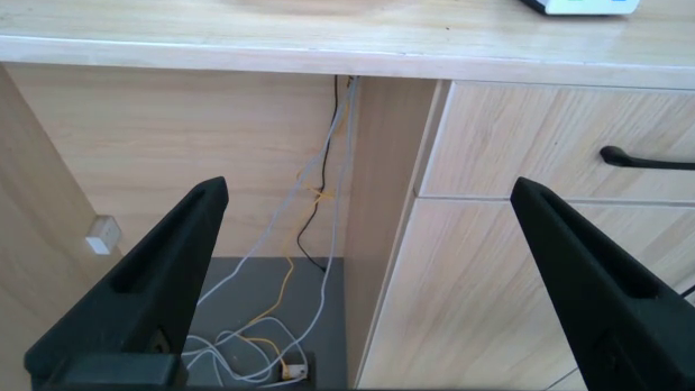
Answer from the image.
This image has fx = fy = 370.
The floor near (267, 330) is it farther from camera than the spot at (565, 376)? yes
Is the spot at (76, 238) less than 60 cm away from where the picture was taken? no
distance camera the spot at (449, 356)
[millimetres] That's 706 mm.
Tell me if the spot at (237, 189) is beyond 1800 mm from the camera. no
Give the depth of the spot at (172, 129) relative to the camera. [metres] 0.966 m from the camera.
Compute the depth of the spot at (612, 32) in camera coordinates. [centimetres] The camera is 34.2 cm from the spot at (612, 32).
